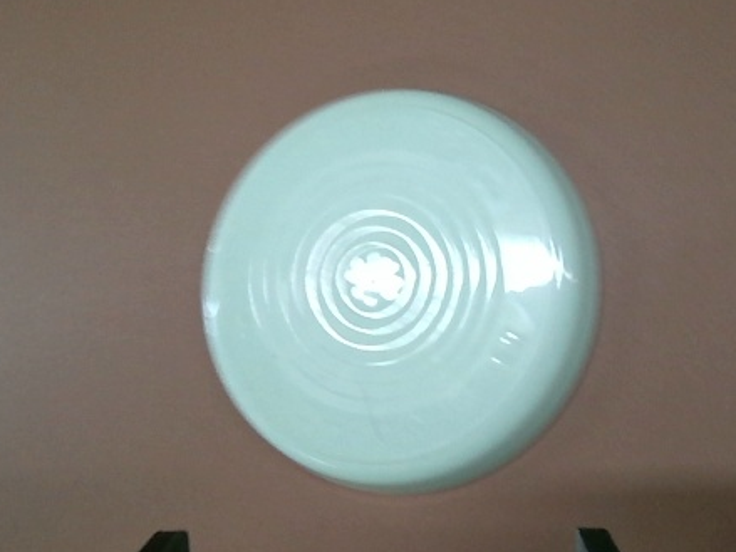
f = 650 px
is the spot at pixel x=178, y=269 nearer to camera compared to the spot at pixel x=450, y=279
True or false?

False

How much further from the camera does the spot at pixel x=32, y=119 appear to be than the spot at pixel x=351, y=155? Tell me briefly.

About 0.094 m further away.

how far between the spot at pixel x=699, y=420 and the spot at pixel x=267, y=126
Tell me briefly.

Roughly 0.235 m in a straight line.

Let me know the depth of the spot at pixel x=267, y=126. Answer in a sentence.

Its depth is about 0.324 m.

